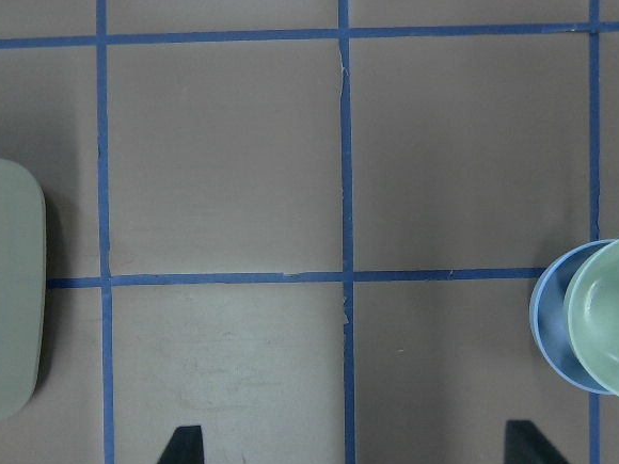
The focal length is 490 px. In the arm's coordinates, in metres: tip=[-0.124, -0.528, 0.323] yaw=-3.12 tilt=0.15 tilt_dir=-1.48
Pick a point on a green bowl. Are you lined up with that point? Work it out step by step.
Green bowl: pixel (606, 305)
Where the gripper would land: (332, 326)
Gap right in the picture ~ 0.264 m
Gap up in the picture ~ 0.015 m
Picture right, in the arm's axes = (cos(yaw), sin(yaw)) = (cos(-3.12), sin(-3.12)) = (-1.000, -0.022)
Picture up, in the arm's axes = (-sin(yaw), cos(yaw)) = (0.022, -1.000)
Move = gap right * picture right + gap up * picture up = 0.264 * (-1.000, -0.022) + 0.015 * (0.022, -1.000) = (-0.264, -0.021) m
Target = tip + move = (-0.124, -0.528) + (-0.264, -0.021) = (-0.388, -0.549) m
Length of the move = sqrt((-0.264)**2 + (-0.021)**2) = 0.265 m
Lined up (within 0.02 m)? 0.265 >= 0.02, so no
